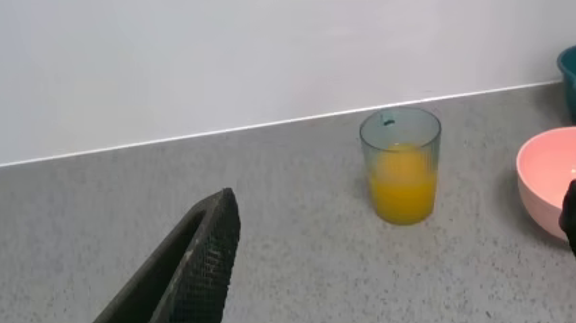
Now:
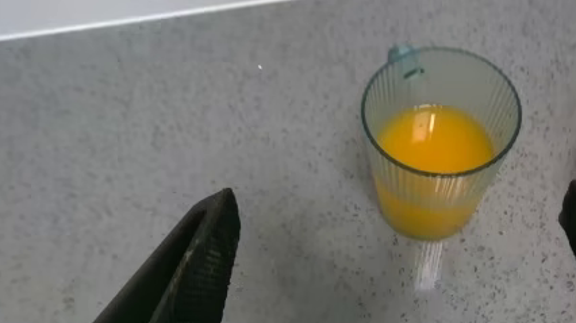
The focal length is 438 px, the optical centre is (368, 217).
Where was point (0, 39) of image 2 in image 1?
[146, 144]
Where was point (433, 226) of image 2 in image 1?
[405, 205]
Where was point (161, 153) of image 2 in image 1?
[241, 192]
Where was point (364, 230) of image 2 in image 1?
[365, 222]
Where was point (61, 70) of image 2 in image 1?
[181, 156]
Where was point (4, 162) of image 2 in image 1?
[144, 201]
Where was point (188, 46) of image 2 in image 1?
[260, 141]
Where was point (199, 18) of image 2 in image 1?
[267, 128]
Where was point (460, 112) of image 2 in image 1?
[416, 143]
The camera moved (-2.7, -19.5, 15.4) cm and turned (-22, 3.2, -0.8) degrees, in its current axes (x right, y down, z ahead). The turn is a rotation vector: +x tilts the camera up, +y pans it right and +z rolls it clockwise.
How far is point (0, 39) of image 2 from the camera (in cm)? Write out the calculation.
Match in image 1: (146, 144)
Lens distortion: small
Without the rotation = (146, 144) rotated by (22, -3.2, 0.8) degrees = (77, -62)
Disparity in y = -62 - 39 = -101 px
Pixels from centre = -62 - 217 = -279 px
Depth = (focal length × move down - pixels from centre × move ahead) / disparity = (438 × (-19.5) - (-279) × 15.4) / (-101) = (-8541 - (-4296.6)) / (-101) = -4244.4 / (-101) = 42.0 cm
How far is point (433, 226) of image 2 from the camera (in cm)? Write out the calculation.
Match in image 1: (405, 205)
Lens distortion: small
Without the rotation = (405, 205) rotated by (22, -3.2, 0.8) degrees = (384, 27)
Disparity in y = 27 - 226 = -199 px
Pixels from centre = 27 - 217 = -190 px
Depth = (focal length × move down - pixels from centre × move ahead) / disparity = (438 × (-19.5) - (-190) × 15.4) / (-199) = (-8541 - (-2926)) / (-199) = -5615 / (-199) = 28.2 cm
